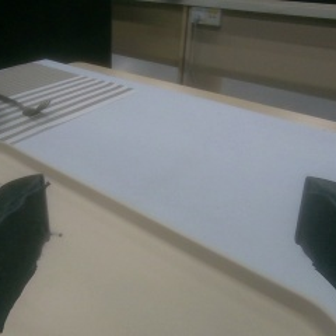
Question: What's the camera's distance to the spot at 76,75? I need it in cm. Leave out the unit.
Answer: 58.3

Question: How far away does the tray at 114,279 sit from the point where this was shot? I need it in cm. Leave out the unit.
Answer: 20.5

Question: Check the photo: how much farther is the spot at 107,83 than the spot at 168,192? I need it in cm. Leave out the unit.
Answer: 25.8

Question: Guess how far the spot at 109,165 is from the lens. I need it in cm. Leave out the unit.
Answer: 32.5

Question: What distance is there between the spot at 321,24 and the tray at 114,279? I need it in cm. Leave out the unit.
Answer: 150.0

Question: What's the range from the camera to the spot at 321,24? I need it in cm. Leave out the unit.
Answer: 134.6

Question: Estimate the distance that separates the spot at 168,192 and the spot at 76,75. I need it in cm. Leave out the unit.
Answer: 39.9

